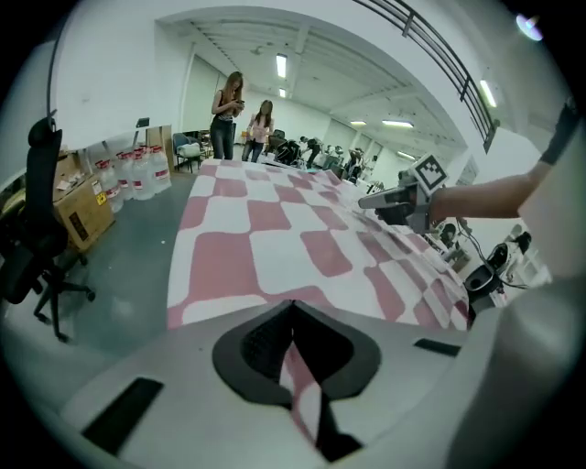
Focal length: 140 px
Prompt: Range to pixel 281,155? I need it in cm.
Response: 170.8 cm

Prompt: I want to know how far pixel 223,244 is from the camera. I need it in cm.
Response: 15.3 cm

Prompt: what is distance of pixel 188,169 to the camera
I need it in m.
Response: 2.396 m

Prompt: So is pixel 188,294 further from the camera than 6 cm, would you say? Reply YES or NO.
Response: YES

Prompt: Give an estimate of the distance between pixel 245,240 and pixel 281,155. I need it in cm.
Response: 187.6 cm

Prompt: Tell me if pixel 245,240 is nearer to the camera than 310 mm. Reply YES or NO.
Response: YES

